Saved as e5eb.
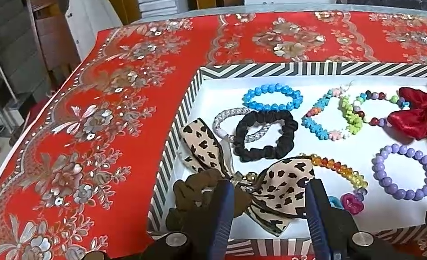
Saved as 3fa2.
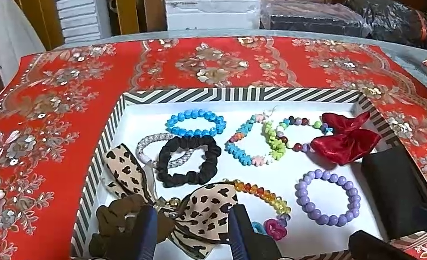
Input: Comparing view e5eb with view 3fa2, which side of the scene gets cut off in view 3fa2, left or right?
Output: left
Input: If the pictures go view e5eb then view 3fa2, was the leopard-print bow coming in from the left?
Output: no
